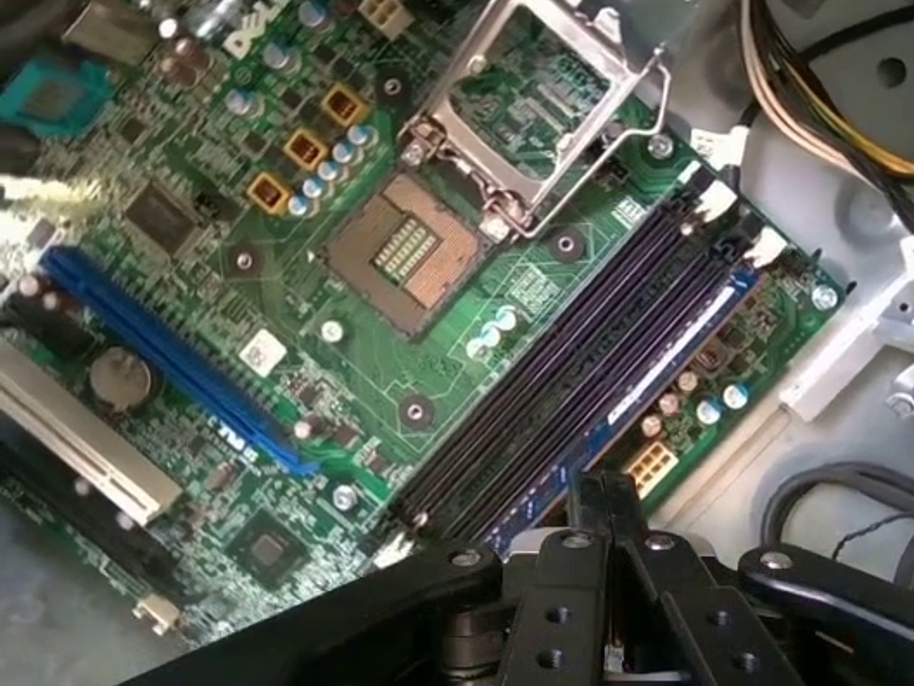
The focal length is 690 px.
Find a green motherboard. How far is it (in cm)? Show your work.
Location: (197, 196)
Opposite edges: (104, 112), (471, 408)
Size in pixels = sqrt((471 - 104)**2 + (408 - 112)**2) = 471 px
Actual size ~ 15.3 cm
Depth = focal length * actual size / size in pixels = 690 * 15.3 / 471 = 22.4 cm
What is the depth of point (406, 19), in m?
0.21
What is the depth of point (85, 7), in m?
0.18
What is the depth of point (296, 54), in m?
0.22
